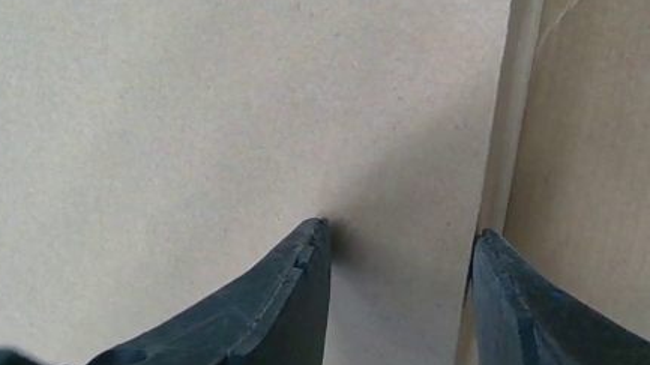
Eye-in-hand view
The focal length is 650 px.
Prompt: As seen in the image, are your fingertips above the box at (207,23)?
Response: No.

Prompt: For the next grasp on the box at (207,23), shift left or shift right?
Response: Going by the photo, left.

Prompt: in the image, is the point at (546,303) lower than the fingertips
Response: Yes.

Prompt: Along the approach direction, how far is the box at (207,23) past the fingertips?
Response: 31 mm ahead.

